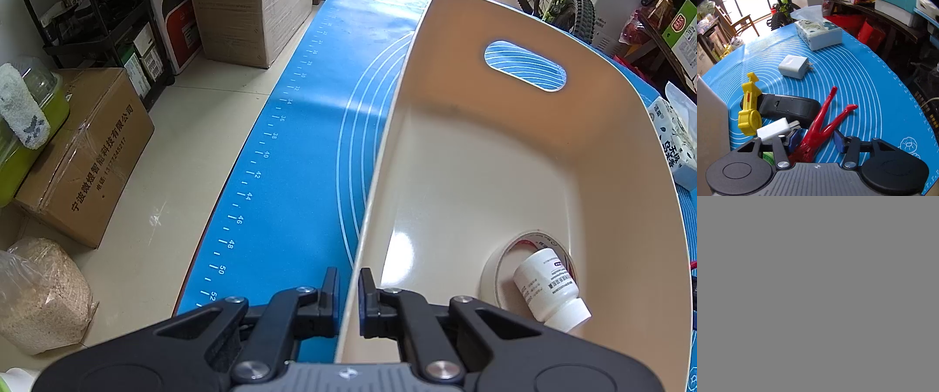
1. Can you estimate how far the tissue box @ x=818, y=34 is from the black remote-like box @ x=789, y=106, in centimetres? Tell me briefly.
18.3 cm or so.
2. How far back from the lens is the black remote-like box @ x=789, y=106, in centimetres? Answer in a sentence.
That's 17.4 cm.
3. Which is closer to where the photo was taken from, point x=872, y=178 or the small white charger @ x=774, y=130? Answer in a sentence.
That's point x=872, y=178.
4. Check which of the yellow toy @ x=749, y=108 and the blue mat @ x=871, y=84 is farther from the camera. Answer in a sentence.
My answer is the blue mat.
5. What distance is point x=838, y=87 from the camera at, in centimetres? Answer in a sentence.
Its depth is about 21.0 cm.
6. is the camera less than 50 cm away from the tissue box @ x=818, y=34
yes
7. Does point x=817, y=99 lie farther from the camera than point x=798, y=36?
no
